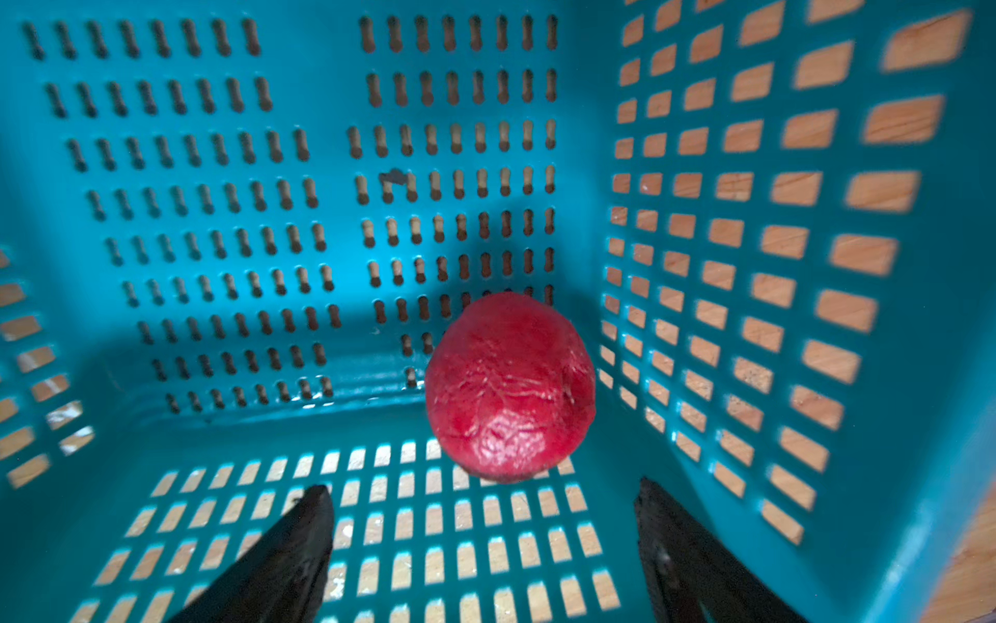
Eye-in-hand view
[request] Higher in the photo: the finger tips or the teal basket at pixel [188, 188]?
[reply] The teal basket at pixel [188, 188]
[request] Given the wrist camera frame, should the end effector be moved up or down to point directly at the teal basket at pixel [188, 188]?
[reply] Up
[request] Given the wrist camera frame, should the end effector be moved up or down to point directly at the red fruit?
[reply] Up
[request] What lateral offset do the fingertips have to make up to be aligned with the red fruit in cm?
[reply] 0.8 cm right
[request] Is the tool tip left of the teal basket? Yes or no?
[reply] No
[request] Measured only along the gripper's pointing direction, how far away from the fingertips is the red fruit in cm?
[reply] About 2.0 cm
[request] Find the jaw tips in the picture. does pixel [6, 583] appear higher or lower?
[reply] Lower
